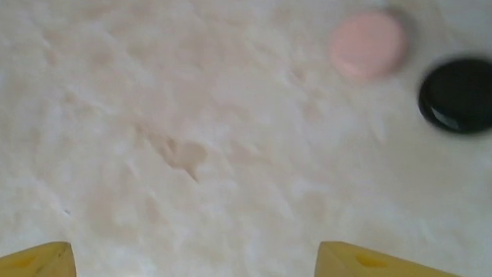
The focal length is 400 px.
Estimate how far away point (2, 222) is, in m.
0.397
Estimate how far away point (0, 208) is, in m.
0.404
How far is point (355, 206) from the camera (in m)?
0.255
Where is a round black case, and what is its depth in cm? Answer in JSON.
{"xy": [467, 94], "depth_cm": 22.6}
